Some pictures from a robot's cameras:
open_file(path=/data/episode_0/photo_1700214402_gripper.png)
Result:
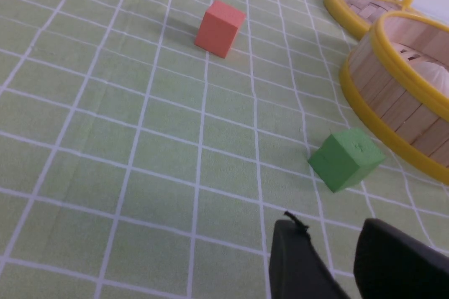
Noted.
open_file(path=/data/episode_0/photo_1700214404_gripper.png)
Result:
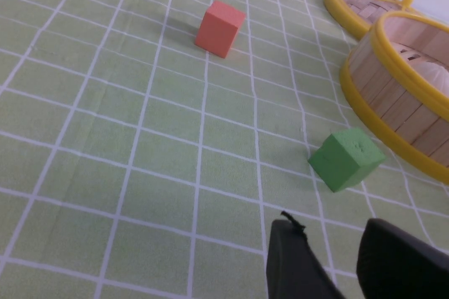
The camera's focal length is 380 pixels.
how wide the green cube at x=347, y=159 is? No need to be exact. 5 cm
